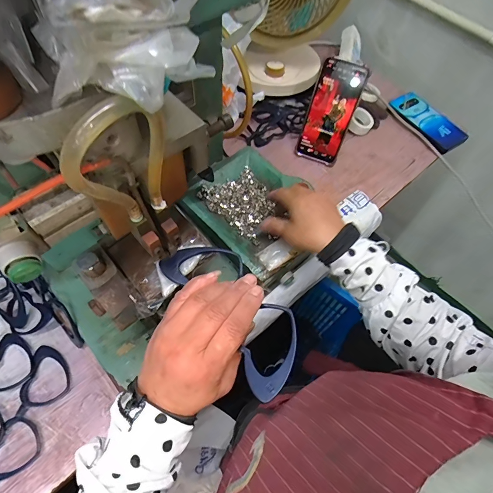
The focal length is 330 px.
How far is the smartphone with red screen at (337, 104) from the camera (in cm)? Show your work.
Edge pixels: (348, 61), (313, 160)
Physical size ≈ 18.2 cm
Apparent size = √((348 − 313)² + (160 − 61)²) = 105 px
Distance from the camera = focal length × physical size / apparent size = 330 × 18.2 / 105 = 57.2 cm
